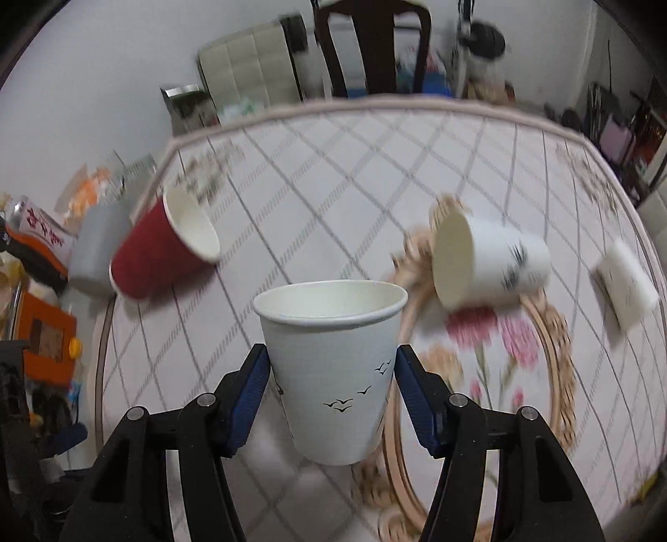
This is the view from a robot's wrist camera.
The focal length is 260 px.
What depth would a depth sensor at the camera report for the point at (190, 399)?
~20 cm

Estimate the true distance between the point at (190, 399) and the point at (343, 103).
~46 cm

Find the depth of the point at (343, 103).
~35 cm

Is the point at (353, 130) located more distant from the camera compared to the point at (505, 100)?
no

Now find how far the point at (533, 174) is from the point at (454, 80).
~191 cm

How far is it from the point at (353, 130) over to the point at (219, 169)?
~20 cm

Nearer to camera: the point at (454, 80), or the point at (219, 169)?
the point at (219, 169)

